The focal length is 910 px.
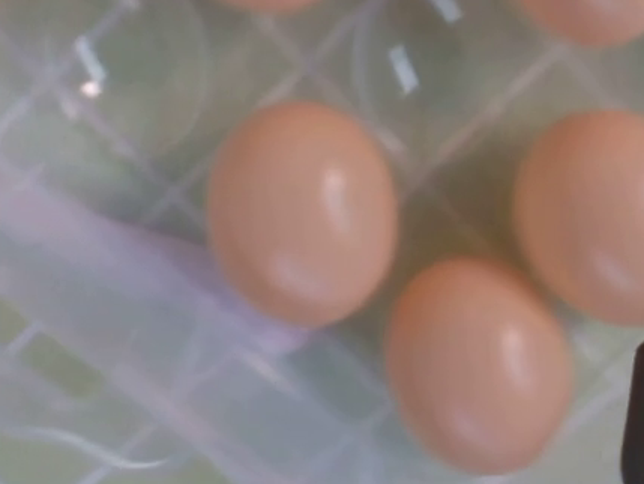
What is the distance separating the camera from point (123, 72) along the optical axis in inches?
9.02

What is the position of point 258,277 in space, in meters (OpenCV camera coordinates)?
(-0.014, 0.008, 0.209)

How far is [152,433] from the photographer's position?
0.27 m

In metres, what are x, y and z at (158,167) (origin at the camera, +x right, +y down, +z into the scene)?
(-0.042, -0.019, 0.237)

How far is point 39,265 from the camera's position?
9.95 inches

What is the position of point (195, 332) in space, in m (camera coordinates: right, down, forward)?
(-0.035, 0.025, 0.256)

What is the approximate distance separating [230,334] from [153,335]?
0.069 ft

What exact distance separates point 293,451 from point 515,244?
0.09m

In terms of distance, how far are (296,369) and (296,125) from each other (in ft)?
0.27

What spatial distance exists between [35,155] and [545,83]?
0.434ft

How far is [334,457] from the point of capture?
0.27 metres

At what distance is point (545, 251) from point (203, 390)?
10.5 centimetres

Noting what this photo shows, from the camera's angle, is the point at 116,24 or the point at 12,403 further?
the point at 12,403

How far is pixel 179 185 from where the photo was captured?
23.9 cm

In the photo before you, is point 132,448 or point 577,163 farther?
point 132,448

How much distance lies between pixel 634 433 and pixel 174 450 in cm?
17.4

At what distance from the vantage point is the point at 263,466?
0.875ft

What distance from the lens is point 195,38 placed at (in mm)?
226

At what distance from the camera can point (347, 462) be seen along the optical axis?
26.5 centimetres

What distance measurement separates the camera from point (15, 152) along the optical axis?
0.24 m
